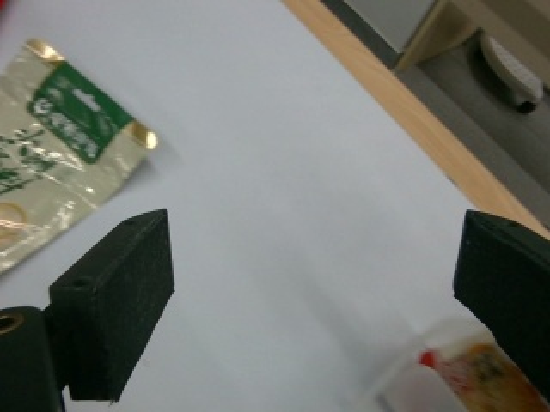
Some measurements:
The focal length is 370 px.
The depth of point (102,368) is 6.8 centimetres.
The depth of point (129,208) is 27.7 centimetres.
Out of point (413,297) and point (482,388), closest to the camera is point (482,388).
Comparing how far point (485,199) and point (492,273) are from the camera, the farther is point (485,199).
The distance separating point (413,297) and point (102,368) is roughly 28.2 centimetres.
